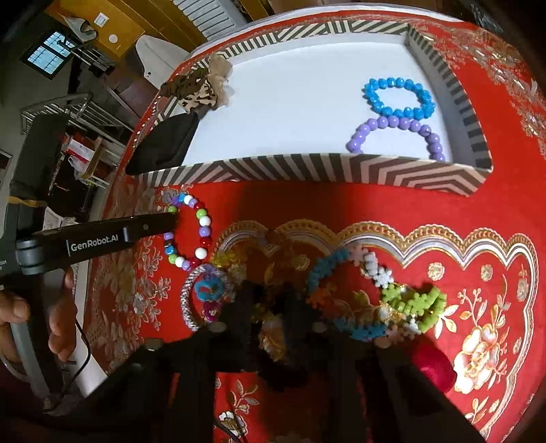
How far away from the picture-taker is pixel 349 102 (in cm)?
14.6

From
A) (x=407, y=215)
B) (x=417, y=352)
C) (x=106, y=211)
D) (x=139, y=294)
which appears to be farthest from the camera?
(x=106, y=211)

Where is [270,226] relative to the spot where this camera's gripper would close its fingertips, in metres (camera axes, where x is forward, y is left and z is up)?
(0.022, -0.003, 0.041)

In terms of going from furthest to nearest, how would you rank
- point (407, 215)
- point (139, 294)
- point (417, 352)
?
point (139, 294), point (407, 215), point (417, 352)

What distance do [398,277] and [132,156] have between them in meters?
0.268

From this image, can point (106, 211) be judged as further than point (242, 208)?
Yes

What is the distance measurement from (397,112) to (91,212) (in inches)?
141.22

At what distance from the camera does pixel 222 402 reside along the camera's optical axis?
0.127 meters

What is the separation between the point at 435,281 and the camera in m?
0.092

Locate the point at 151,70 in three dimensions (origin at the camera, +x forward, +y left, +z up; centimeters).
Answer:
(61.9, 50.4, 72.8)

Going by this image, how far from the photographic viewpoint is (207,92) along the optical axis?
0.197 metres

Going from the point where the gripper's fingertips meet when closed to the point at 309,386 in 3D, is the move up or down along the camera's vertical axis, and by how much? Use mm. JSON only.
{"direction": "down", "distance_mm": 64}

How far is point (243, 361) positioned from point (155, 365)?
34 millimetres

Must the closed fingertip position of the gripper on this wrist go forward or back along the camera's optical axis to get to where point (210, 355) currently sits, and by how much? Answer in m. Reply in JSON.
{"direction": "back", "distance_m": 0.062}

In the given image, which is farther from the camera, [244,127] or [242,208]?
[244,127]

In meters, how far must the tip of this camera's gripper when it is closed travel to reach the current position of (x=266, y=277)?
0.014

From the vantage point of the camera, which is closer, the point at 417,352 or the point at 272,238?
the point at 417,352

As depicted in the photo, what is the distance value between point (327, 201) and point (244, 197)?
0.067 m

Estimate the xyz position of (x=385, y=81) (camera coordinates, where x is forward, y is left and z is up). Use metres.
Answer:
(0.128, -0.110, 0.137)

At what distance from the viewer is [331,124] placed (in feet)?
0.486

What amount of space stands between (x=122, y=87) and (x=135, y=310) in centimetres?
113.5

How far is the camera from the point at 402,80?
11.9 centimetres

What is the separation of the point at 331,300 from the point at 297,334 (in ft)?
0.157

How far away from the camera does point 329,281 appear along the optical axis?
12.2cm

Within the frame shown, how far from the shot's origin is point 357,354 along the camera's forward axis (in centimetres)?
6.4

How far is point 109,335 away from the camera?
218 millimetres

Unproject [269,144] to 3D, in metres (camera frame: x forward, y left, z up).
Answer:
(0.170, -0.005, 0.077)
